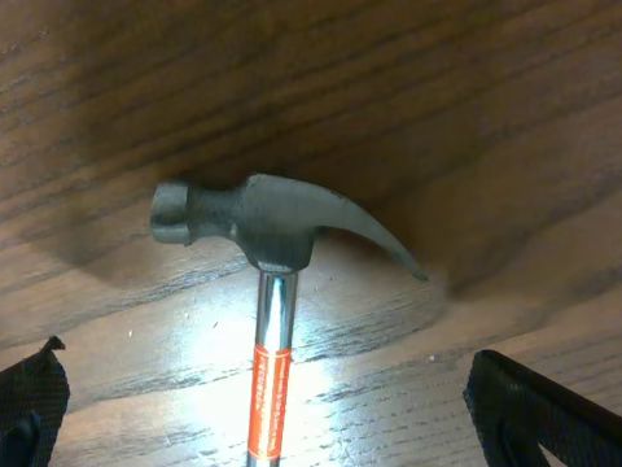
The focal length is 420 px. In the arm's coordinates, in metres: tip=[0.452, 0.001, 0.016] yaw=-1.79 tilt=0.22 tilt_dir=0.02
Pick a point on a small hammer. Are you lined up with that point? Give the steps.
Small hammer: pixel (271, 214)
Where the gripper would land: (265, 353)
Gap right in the image ≈ 0.001 m
Gap up in the image ≈ 0.036 m
Image right, in the arm's axes = (cos(yaw), sin(yaw)) = (cos(-1.79), sin(-1.79)) = (-0.217, -0.976)
Image up, in the arm's axes = (-sin(yaw), cos(yaw)) = (0.976, -0.217)
Move = gap right × image right + gap up × image up = 0.001 × (-0.217, -0.976) + 0.036 × (0.976, -0.217) = (0.035, -0.009) m
Goal = tip + move = (0.452, 0.001) + (0.035, -0.009) = (0.487, -0.008) m
Length of the move = √(0.035² + (-0.009)²) = 0.036 m
Lined up (within 0.02 m)? 0.036 ≥ 0.02, so no
